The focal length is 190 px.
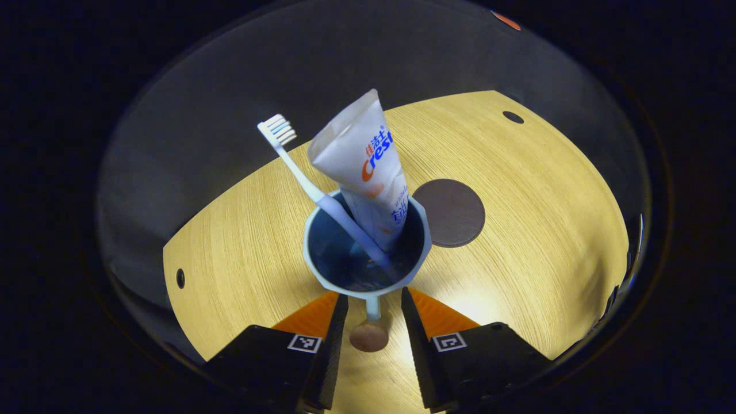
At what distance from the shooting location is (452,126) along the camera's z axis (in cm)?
26.0

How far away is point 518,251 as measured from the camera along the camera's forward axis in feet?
0.566

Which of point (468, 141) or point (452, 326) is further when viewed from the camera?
point (468, 141)

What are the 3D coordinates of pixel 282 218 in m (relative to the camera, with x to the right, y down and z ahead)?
(-0.121, 0.010, 0.241)

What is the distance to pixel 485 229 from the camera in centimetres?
19.4

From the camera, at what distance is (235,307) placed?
0.193 m

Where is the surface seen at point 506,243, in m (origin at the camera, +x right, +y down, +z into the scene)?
(0.176, 0.046, 0.181)

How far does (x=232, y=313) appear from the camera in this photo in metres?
0.188

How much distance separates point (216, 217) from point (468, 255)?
1.360 feet

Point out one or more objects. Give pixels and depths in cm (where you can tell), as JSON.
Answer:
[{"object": "pale blue cup", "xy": [345, 261]}, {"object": "white toothbrush", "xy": [299, 172]}, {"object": "wooden table", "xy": [517, 241], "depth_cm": 17.8}, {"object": "dark round coaster", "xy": [449, 211], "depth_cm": 20.3}, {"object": "white toothpaste tube", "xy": [368, 167]}]

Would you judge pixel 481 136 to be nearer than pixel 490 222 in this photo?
No

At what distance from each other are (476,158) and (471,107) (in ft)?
0.567

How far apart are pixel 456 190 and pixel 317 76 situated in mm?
246

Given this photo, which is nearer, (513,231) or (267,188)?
(513,231)

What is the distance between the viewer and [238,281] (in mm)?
211

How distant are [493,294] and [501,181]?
177 millimetres

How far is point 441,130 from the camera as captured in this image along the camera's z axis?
258mm

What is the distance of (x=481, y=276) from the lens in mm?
172
